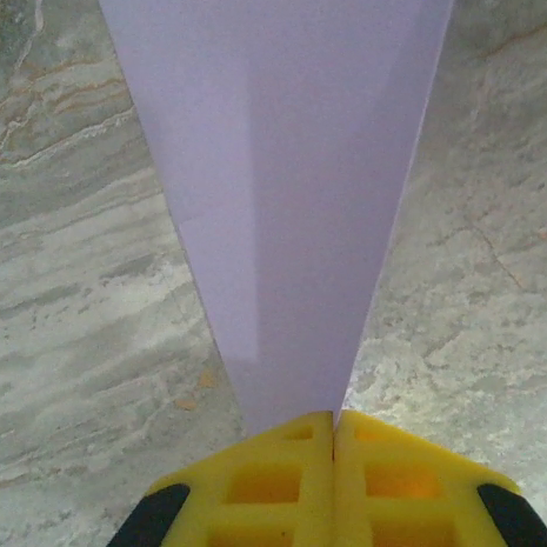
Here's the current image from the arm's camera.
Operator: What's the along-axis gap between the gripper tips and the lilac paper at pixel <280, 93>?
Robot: Roughly 48 millimeters
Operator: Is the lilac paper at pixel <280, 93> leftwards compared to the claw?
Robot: Yes
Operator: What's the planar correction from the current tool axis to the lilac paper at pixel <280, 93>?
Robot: 12 millimeters to the left, 61 millimeters up
